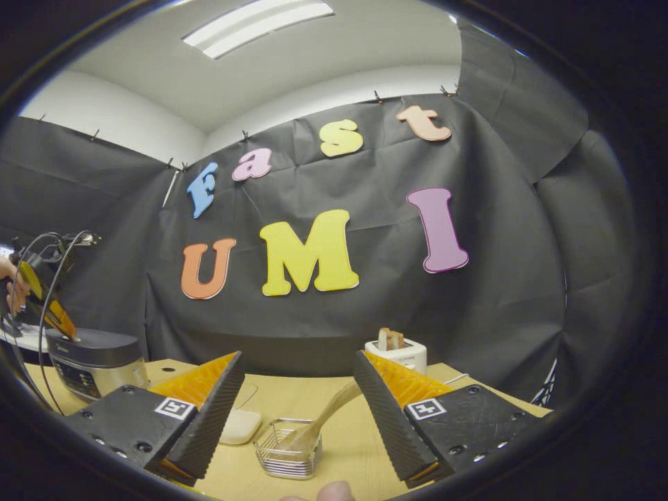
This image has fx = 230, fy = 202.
<question>Quick one: how much further out is the point at (142, 267) than the point at (274, 422) (m)?</question>
<answer>0.569m.</answer>
<question>How far from the camera would you say the point at (371, 107) is (m)?</question>
<answer>0.975m.</answer>
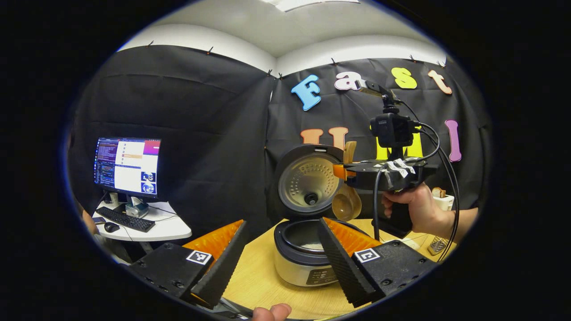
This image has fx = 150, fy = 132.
<question>Quick one: how much further out is the point at (293, 122) than the point at (359, 99) (m)?</question>
<answer>0.269m.</answer>
<question>How far from the camera would you say the point at (280, 55) is (m)?</question>
<answer>1.597m.</answer>
